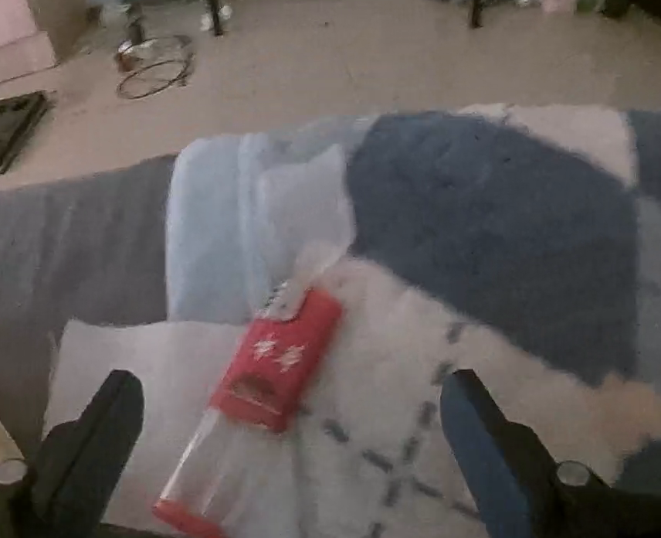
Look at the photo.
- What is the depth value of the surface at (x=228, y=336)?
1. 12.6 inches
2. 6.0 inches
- 2
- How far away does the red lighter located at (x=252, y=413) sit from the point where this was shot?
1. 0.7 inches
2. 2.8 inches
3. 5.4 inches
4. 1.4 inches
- 3
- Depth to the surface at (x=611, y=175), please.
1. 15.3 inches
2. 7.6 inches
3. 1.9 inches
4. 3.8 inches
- 2
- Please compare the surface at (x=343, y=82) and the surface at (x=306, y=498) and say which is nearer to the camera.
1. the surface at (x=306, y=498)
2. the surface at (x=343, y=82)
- 1
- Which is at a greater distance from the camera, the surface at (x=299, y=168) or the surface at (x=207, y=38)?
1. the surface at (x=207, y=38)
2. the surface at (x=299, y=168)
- 1
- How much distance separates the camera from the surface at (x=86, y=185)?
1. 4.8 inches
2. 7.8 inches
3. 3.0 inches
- 2
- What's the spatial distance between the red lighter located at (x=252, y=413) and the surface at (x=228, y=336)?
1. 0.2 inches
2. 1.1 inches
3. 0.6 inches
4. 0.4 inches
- 2
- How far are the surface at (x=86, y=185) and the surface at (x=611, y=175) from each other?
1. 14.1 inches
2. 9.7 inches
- 2
